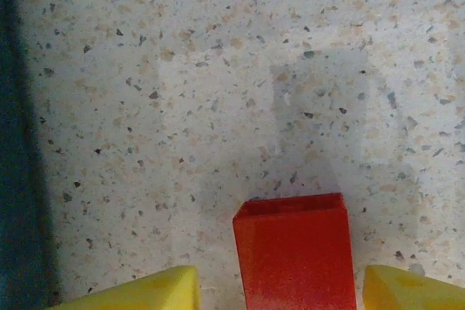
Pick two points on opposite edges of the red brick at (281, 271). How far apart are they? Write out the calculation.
Real size ≈ 3.1 cm
Edges: (241, 276), (352, 265)
Size in the image = √((352 - 241)² + (276 - 265)²) = 112 px
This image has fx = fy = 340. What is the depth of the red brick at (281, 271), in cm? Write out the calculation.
Distance = focal length · real size / size in the image = 340 · 3.1 / 112 = 9.4 cm
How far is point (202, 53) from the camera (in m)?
0.102
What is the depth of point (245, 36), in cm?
10.0
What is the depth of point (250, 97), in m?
0.103
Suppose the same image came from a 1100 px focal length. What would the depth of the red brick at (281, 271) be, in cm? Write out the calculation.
Distance = focal length · real size / size in the image = 1100 · 3.1 / 112 = 30.4 cm
